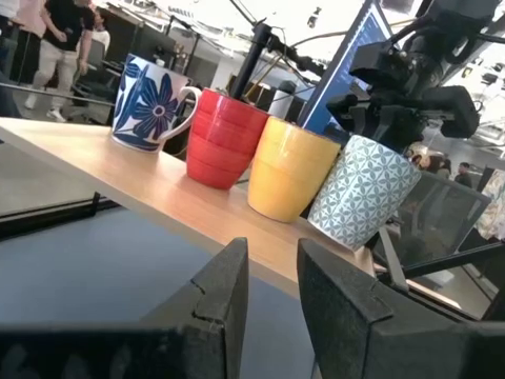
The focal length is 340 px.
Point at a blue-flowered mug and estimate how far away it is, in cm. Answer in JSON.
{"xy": [147, 102], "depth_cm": 41.8}
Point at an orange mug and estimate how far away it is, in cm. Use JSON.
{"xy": [293, 166], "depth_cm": 35.4}
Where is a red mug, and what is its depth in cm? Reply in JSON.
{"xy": [227, 137], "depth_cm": 38.3}
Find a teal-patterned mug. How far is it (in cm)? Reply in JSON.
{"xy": [363, 190], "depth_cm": 33.2}
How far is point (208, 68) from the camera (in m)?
4.355
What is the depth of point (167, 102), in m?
0.429
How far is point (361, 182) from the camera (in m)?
0.332
